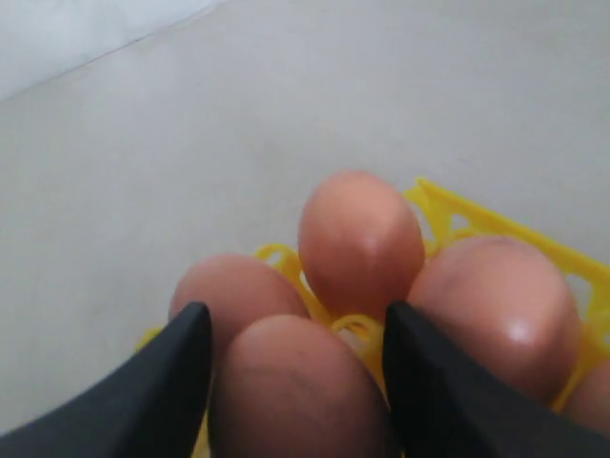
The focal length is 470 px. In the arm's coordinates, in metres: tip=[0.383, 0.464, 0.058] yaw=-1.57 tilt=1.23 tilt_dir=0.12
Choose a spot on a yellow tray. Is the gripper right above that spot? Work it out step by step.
Yellow tray: at (443, 209)
Going straight down, the gripper lands at: (358, 450)
Error right in the picture ≈ 0.054 m
Error up in the picture ≈ 0.109 m
Picture right, in the arm's axes = (cos(yaw), sin(yaw)) = (cos(-1.57), sin(-1.57)) = (0.001, -1.000)
Picture up, in the arm's axes = (-sin(yaw), cos(yaw)) = (1.000, 0.001)
Move = error right * picture right + error up * picture up = 0.054 * (0.001, -1.000) + 0.109 * (1.000, 0.001) = (0.109, -0.054) m
Target = tip + move = (0.383, 0.464) + (0.109, -0.054) = (0.492, 0.410) m
Length of the move = sqrt(0.109^2 + (-0.054)^2) = 0.122 m
Lined up (within 0.02 m)? 0.122 >= 0.02, so no
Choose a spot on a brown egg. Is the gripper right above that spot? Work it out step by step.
Brown egg: at (360, 243)
Going straight down, the gripper lands at: (358, 450)
Error right in the picture ≈ 0.018 m
Error up in the picture ≈ 0.027 m
Picture right, in the arm's axes = (cos(yaw), sin(yaw)) = (cos(-1.57), sin(-1.57)) = (0.001, -1.000)
Picture up, in the arm's axes = (-sin(yaw), cos(yaw)) = (1.000, 0.001)
Move = error right * picture right + error up * picture up = 0.018 * (0.001, -1.000) + 0.027 * (1.000, 0.001) = (0.027, -0.018) m
Target = tip + move = (0.383, 0.464) + (0.027, -0.018) = (0.410, 0.446) m
Length of the move = sqrt(0.027^2 + (-0.018)^2) = 0.032 m
Lined up (within 0.02 m)? 0.032 >= 0.02, so no
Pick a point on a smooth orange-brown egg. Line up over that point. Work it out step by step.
Smooth orange-brown egg: at (587, 405)
Going straight down, the gripper lands at: (358, 450)
Error right in the picture ≈ 0.058 m
Error up in the picture ≈ -0.025 m, ignoring height (the point only appears above the landing spot because of the viewpoint)
Picture right, in the arm's axes = (cos(yaw), sin(yaw)) = (cos(-1.57), sin(-1.57)) = (0.001, -1.000)
Picture up, in the arm's axes = (-sin(yaw), cos(yaw)) = (1.000, 0.001)
Move = error right * picture right + error up * picture up = 0.058 * (0.001, -1.000) + (-0.025) * (1.000, 0.001) = (-0.025, -0.058) m
Target = tip + move = (0.383, 0.464) + (-0.025, -0.058) = (0.358, 0.406) m
Length of the move = sqrt((-0.025)^2 + (-0.058)^2) = 0.063 m
Lined up to begin with (within 0.02 m)? 0.063 >= 0.02, so no
